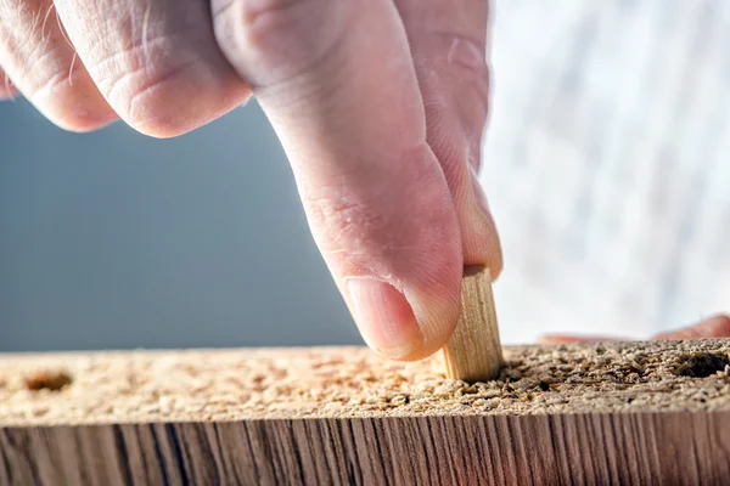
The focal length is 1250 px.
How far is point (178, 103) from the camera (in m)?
0.171
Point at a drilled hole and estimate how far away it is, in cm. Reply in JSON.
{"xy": [49, 382], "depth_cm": 22.9}
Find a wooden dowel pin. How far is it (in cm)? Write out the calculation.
Pixel: (475, 332)
Edge pixels: (472, 382), (478, 266)
Size in the image = sqrt((478 - 472)^2 + (382 - 266)^2) = 116 px
True size: about 1.7 cm
Distance = focal length * true size / size in the image = 1250 * 1.7 / 116 = 18.3 cm
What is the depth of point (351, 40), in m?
0.161
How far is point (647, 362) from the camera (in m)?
0.177
